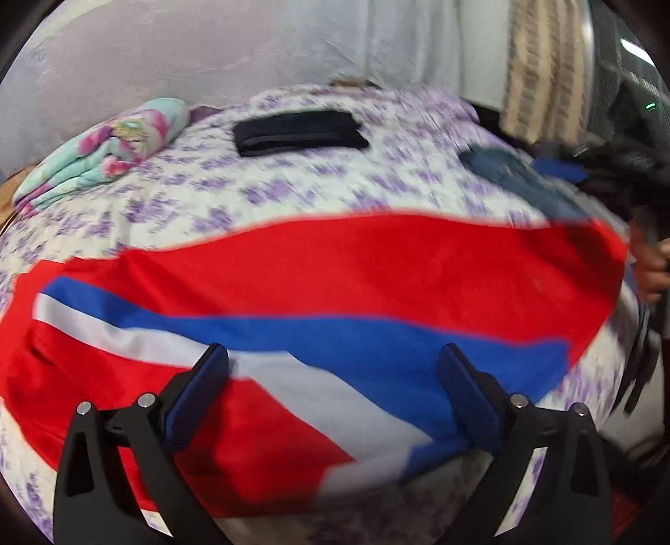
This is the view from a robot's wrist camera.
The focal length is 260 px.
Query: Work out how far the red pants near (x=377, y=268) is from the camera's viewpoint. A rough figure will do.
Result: 16 cm.
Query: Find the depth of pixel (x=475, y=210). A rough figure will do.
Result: 29 cm.
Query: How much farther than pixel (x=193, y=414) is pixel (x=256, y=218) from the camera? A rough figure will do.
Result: 17 cm.
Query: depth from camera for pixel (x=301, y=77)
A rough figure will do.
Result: 62 cm.
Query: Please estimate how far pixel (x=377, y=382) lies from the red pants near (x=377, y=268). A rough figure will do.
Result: 7 cm.
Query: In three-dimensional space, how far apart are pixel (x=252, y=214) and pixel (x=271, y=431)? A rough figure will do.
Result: 20 cm.
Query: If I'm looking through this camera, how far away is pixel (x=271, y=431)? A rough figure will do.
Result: 9 cm.
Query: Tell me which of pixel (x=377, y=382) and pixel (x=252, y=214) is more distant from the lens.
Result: Pixel (x=252, y=214).
